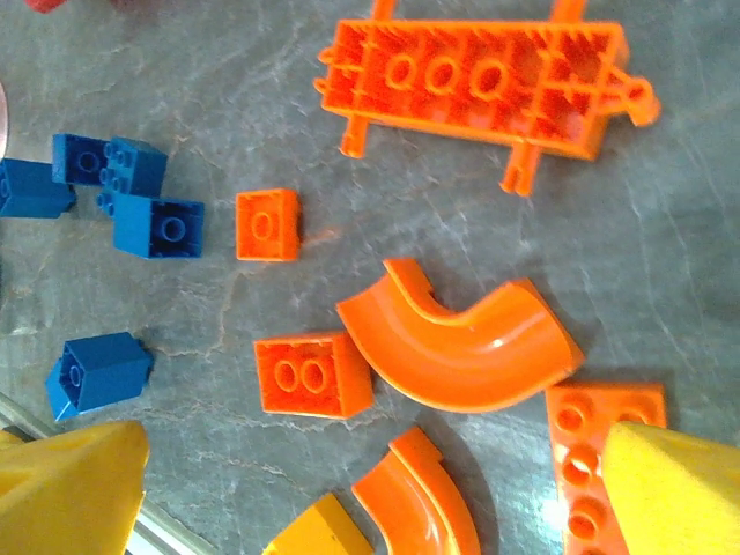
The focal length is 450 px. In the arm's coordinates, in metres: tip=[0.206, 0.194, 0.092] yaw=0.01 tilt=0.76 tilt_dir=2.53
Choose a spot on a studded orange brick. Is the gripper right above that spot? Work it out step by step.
Studded orange brick: at (590, 434)
Spot straight below the gripper: (497, 377)
Gap right in the picture ≈ 0.027 m
Gap up in the picture ≈ -0.014 m
Picture right, in the arm's axes = (cos(yaw), sin(yaw)) = (cos(0.01), sin(0.01)) = (1.000, 0.010)
Picture up, in the arm's axes = (-sin(yaw), cos(yaw)) = (-0.010, 1.000)
Move = gap right * picture right + gap up * picture up = 0.027 * (1.000, 0.010) + (-0.014) * (-0.010, 1.000) = (0.027, -0.014) m
New position = tip + move = (0.206, 0.194) + (0.027, -0.014) = (0.233, 0.180) m
Length of the move = sqrt(0.027^2 + (-0.014)^2) = 0.030 m
Lined up (within 0.02 m)? 0.030 >= 0.02, so no
